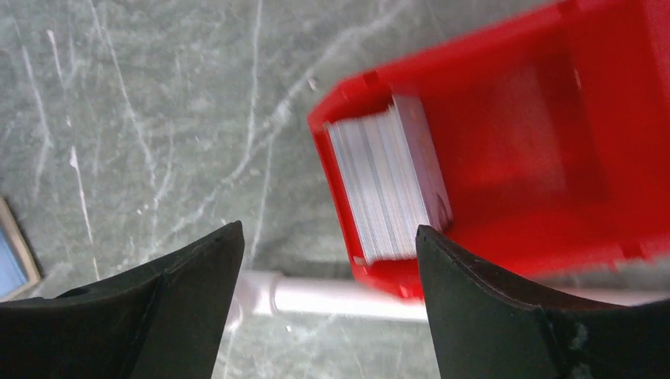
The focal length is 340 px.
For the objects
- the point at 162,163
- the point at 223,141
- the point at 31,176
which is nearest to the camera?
the point at 223,141

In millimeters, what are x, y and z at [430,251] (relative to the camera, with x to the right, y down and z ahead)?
(32, 23, 124)

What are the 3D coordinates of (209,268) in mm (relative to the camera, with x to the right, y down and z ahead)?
(-43, 26, 111)

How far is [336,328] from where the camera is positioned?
0.281 m

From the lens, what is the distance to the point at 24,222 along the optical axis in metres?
0.372

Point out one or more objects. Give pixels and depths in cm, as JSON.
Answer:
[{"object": "red tray", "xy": [553, 118], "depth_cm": 21.7}, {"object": "credit cards", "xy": [391, 185], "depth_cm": 19.9}]

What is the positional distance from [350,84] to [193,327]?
5.15 inches

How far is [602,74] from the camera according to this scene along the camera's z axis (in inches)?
7.10

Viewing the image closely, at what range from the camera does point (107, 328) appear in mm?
63

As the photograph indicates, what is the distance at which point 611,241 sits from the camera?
15.4 centimetres

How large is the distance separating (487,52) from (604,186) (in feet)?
0.411

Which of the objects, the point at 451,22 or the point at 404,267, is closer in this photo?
the point at 404,267

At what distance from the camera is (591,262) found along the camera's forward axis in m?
0.153

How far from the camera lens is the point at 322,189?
0.270 m

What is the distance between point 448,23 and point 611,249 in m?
0.167

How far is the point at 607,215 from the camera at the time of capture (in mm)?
190

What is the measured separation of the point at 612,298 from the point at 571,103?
12.3 centimetres

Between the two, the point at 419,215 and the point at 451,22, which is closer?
the point at 419,215
